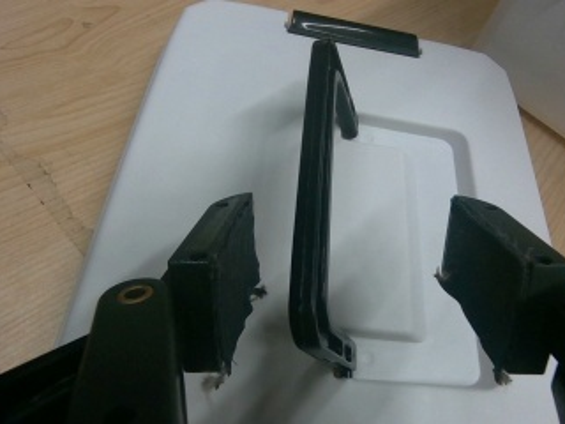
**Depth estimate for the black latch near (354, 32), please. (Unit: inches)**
7.4

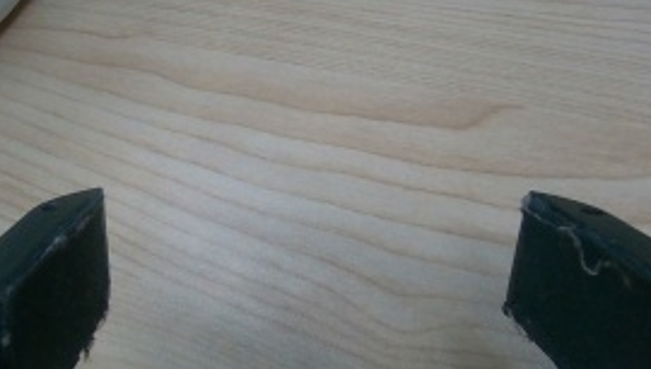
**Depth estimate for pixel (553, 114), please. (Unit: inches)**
6.0

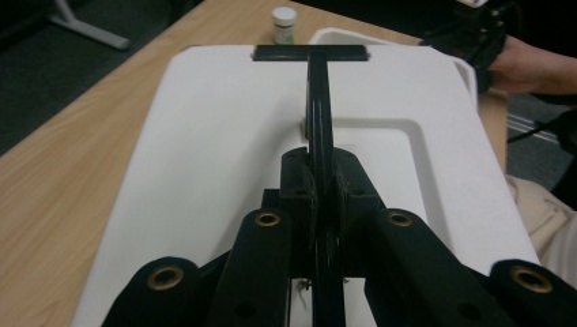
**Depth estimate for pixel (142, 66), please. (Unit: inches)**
19.0

